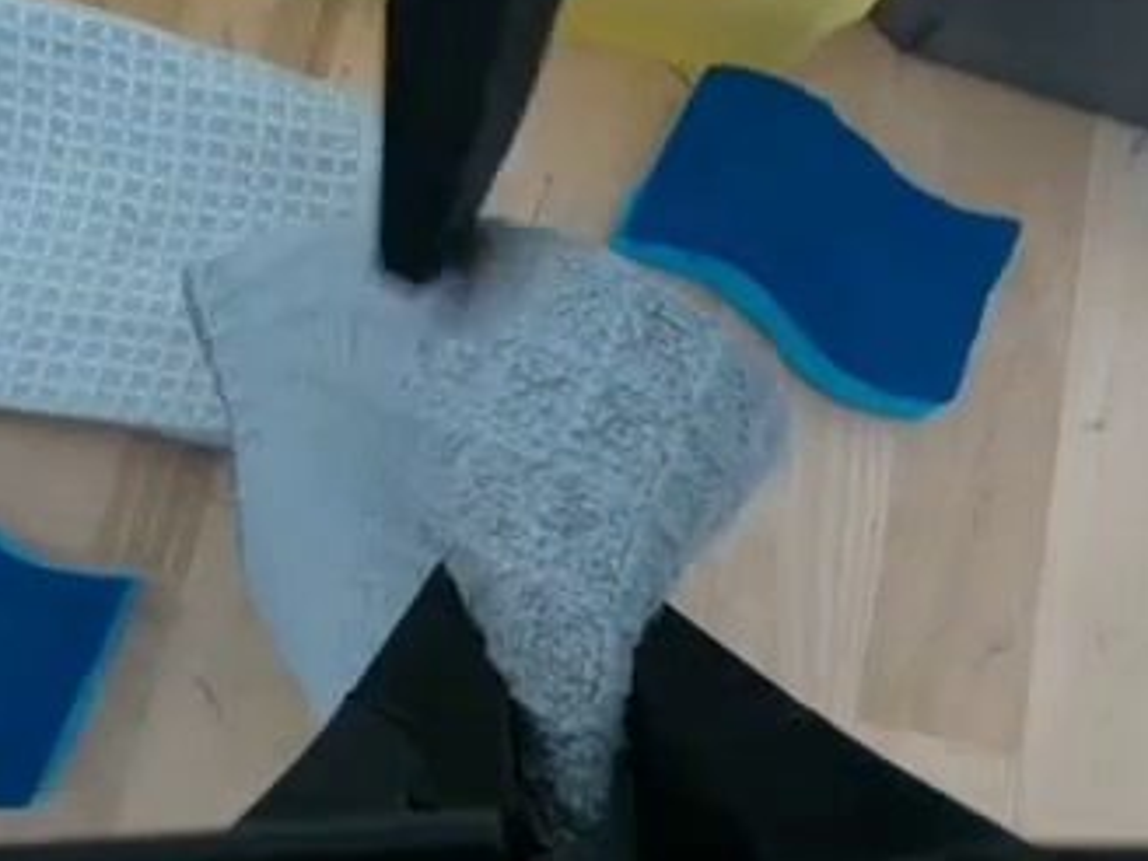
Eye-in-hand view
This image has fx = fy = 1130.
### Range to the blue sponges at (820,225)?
About 31.9 centimeters.

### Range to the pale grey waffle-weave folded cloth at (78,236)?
About 30.2 centimeters.

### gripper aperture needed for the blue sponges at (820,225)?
About 6.3 centimeters.

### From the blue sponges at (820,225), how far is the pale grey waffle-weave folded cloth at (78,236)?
About 20.5 centimeters.

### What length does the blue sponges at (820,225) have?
About 10.4 centimeters.

